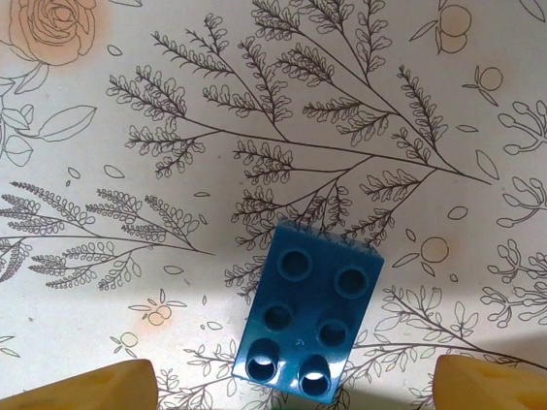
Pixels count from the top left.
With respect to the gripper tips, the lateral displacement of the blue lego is 0.4 centimetres right.
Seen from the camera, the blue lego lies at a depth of 11.2 centimetres.
